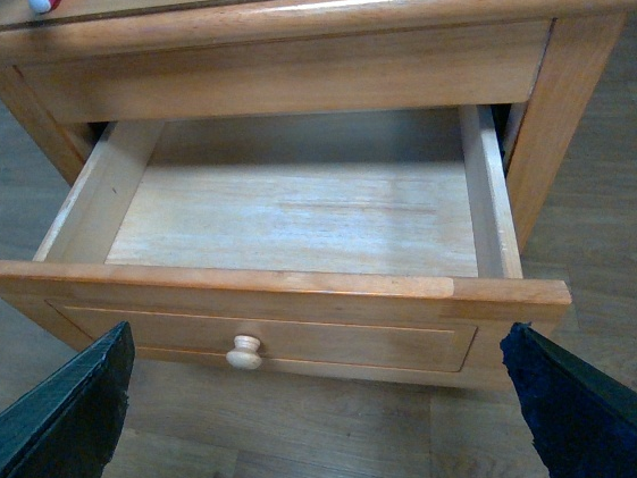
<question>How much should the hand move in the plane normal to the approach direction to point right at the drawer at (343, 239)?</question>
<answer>Right 5.2 centimetres, down 13.6 centimetres.</answer>
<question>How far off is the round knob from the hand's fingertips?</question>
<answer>21.5 centimetres.</answer>
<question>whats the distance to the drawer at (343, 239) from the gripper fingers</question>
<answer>30.6 centimetres.</answer>
